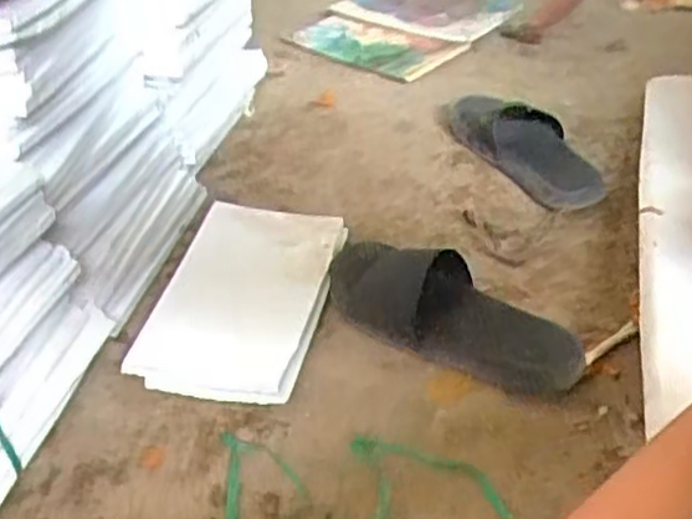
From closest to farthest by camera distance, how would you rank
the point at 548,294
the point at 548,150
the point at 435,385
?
the point at 435,385 < the point at 548,294 < the point at 548,150

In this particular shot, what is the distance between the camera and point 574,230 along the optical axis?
38.60 inches

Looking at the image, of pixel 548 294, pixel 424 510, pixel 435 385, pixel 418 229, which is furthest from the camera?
pixel 418 229

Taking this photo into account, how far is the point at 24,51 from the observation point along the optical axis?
700mm

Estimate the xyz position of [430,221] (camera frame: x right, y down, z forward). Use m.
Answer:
(0.102, -0.046, 0.996)

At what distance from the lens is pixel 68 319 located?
73.9 centimetres

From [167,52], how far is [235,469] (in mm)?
552

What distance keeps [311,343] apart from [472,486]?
211 mm

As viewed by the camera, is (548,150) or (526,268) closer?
(526,268)

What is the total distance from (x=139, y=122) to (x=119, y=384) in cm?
33.5

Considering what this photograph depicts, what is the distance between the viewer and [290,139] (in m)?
1.172

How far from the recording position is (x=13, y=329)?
2.167ft

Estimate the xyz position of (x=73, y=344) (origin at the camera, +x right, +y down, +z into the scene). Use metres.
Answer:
(-0.245, 0.077, 0.744)

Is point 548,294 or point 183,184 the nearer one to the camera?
point 548,294

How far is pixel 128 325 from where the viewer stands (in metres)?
0.881

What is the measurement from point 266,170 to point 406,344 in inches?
16.52

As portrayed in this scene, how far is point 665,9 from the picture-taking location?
5.436 ft

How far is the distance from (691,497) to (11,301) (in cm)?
52.7

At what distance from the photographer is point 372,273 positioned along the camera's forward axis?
82.8 cm

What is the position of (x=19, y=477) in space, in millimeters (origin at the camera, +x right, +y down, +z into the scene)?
(-277, 185, 700)

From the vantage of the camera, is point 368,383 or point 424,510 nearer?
point 424,510

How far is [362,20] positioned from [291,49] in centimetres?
17.6

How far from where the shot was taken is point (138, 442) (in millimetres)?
721
